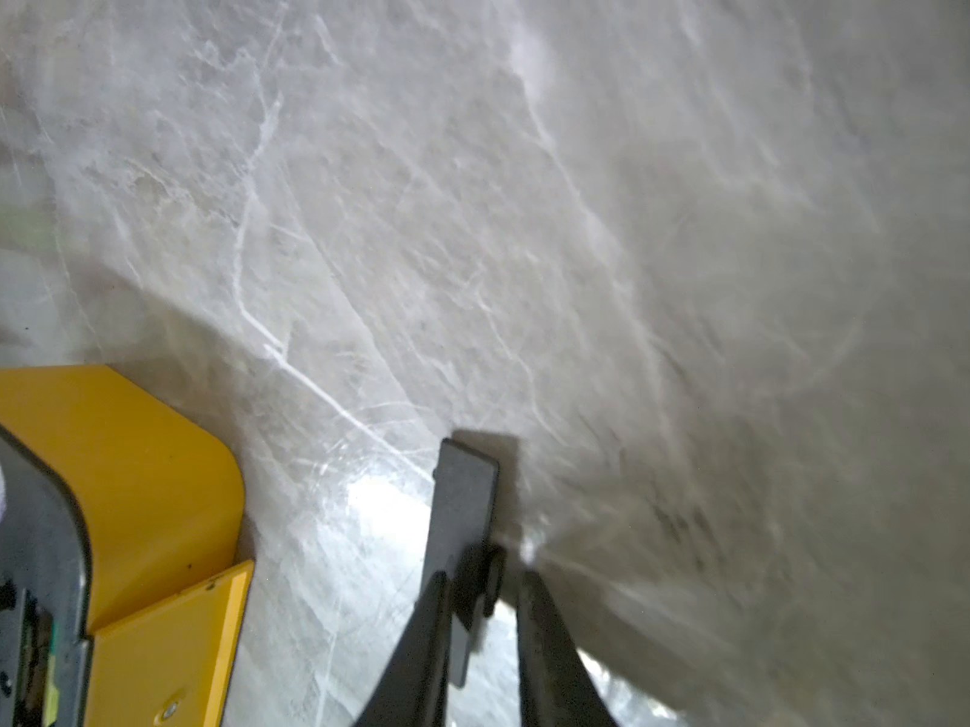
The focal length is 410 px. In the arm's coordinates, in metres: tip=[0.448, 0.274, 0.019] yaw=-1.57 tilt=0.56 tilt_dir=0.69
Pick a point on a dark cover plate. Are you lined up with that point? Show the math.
Dark cover plate: at (464, 497)
Where the gripper would land: (484, 593)
Gap right in the picture ≈ -0.006 m
Gap up in the picture ≈ 0.020 m
Picture right, in the arm's axes = (cos(yaw), sin(yaw)) = (cos(-1.57), sin(-1.57)) = (0.001, -1.000)
Picture up, in the arm's axes = (-sin(yaw), cos(yaw)) = (1.000, 0.001)
Move = gap right * picture right + gap up * picture up = -0.006 * (0.001, -1.000) + 0.020 * (1.000, 0.001) = (0.020, 0.006) m
Goal = tip + move = (0.448, 0.274) + (0.020, 0.006) = (0.468, 0.280) m
Length of the move = sqrt(0.020^2 + 0.006^2) = 0.021 m
Lined up (within 0.02 m)? 0.021 >= 0.02, so no
